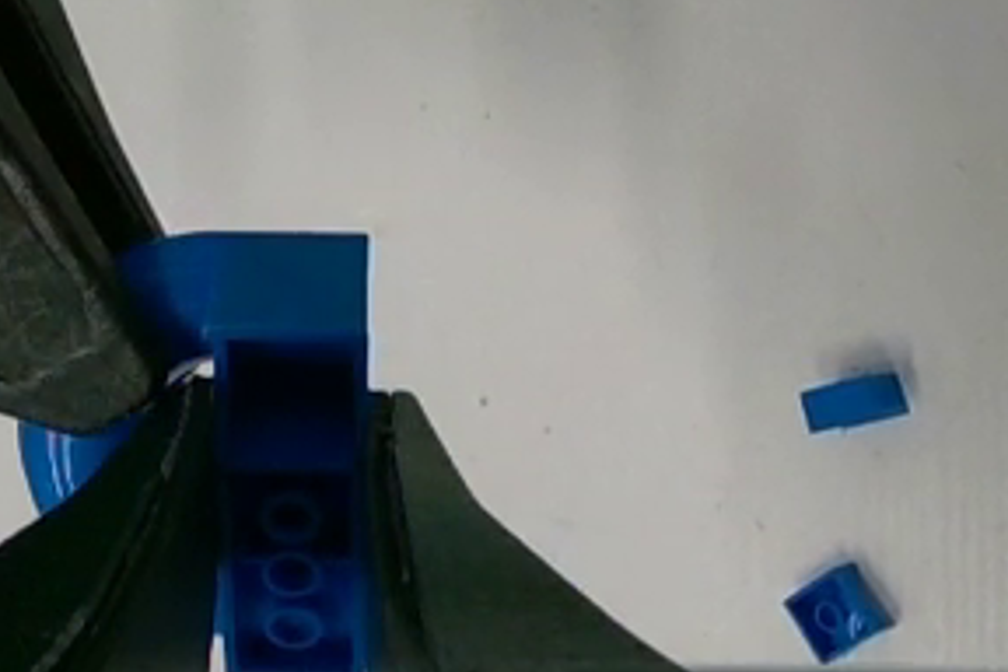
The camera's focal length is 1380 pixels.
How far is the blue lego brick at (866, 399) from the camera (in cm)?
28.7
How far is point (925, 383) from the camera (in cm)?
29.1
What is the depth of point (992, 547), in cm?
28.0
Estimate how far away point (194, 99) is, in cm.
47.8
